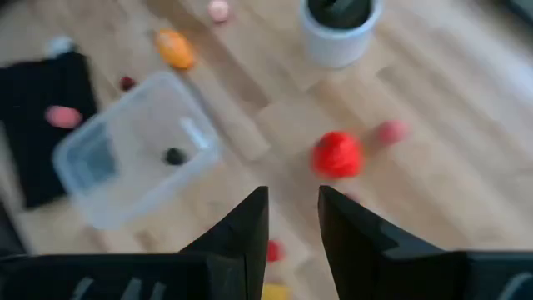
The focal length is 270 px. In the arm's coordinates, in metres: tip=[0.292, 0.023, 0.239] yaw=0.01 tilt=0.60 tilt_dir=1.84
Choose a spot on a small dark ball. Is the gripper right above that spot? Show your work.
Small dark ball: pixel (175, 154)
Going straight down, the gripper lands at: (311, 207)
Error right in the picture ≈ -0.183 m
Error up in the picture ≈ 0.070 m
Picture right, in the arm's axes = (cos(yaw), sin(yaw)) = (cos(0.01), sin(0.01)) = (1.000, 0.010)
Picture up, in the arm's axes = (-sin(yaw), cos(yaw)) = (-0.010, 1.000)
Move = error right × picture right + error up × picture up = -0.183 × (1.000, 0.010) + 0.070 × (-0.010, 1.000) = (-0.184, 0.068) m
Target = tip + move = (0.292, 0.023) + (-0.184, 0.068) = (0.108, 0.091) m
Distance to move = √((-0.184)² + 0.068²) = 0.196 m
Lined up (within 0.02 m)? 0.196 ≥ 0.02, so no
